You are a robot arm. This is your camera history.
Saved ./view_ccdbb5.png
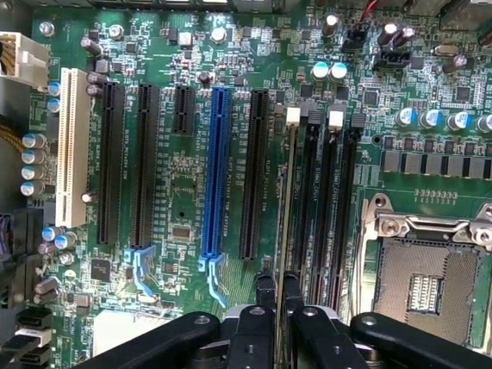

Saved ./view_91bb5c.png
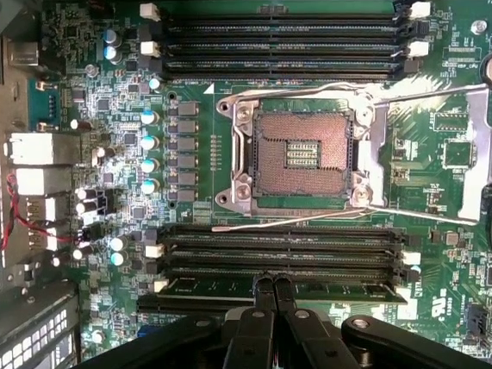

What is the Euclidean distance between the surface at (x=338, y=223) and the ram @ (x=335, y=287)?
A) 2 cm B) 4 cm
B) 4 cm
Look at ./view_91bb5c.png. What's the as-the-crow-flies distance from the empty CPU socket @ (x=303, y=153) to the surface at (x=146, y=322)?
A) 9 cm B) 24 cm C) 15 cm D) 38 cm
C) 15 cm
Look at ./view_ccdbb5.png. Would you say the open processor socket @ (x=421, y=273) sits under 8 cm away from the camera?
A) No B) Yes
A) No
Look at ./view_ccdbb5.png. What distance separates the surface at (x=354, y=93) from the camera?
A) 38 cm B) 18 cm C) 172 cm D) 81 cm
B) 18 cm
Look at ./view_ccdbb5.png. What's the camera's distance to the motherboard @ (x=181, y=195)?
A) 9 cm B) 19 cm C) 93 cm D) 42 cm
B) 19 cm
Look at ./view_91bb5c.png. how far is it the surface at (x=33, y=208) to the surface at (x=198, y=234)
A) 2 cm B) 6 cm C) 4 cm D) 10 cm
D) 10 cm
